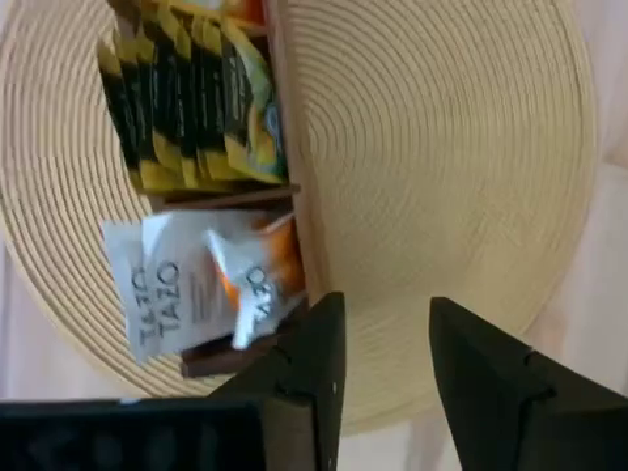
Query: Say the depth of the white sachet at (174, 288). (in mm) Return JSON.
Result: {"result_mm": 203}
Query: Need depth of the spot at (262, 373) from the camera. (in mm) Return JSON.
Result: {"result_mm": 66}
Query: Next, the distance between the white sachet at (174, 288) and the spot at (499, 308). (in mm) Return JSON.
Result: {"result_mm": 187}
Query: Find the distance between the spot at (102, 353) and the spot at (471, 446). (in mm) Return JSON.
Result: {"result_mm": 264}
